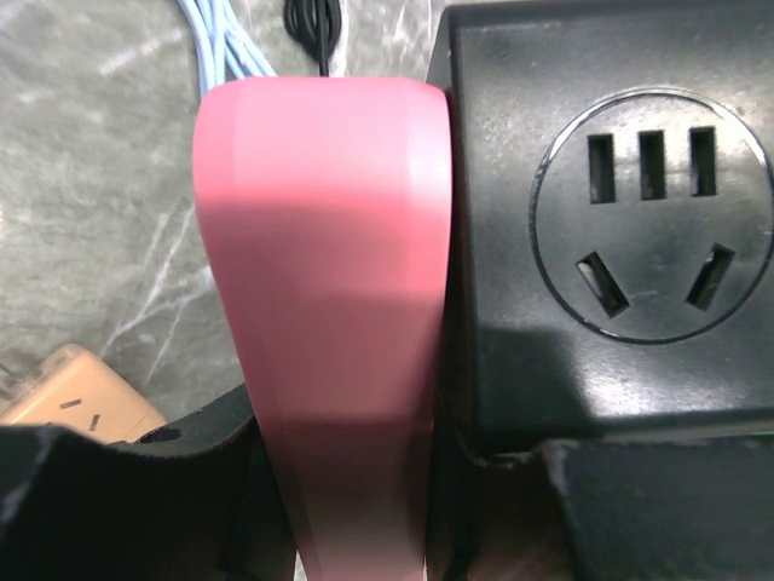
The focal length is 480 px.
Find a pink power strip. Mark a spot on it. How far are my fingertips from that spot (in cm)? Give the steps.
Where the fingertips would meet: pixel (366, 350), depth ≈ 14.9 cm
Pink power strip: pixel (323, 174), depth ≈ 6.0 cm
Forward = object depth − fingertip depth = 6.0 − 14.9 = -8.9 cm
Right of the fingertips ≈ -0.2 cm
Down from the fingertips ≈ -3.3 cm
Distance = √(forward² + right² + down²) = √((-8.9)² + (-0.2)² + (-3.3)²) = 9.5 cm
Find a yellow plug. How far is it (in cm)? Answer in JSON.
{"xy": [74, 390], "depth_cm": 21.2}
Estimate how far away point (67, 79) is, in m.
0.256
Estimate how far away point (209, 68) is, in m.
0.292
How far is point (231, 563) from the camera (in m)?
0.074
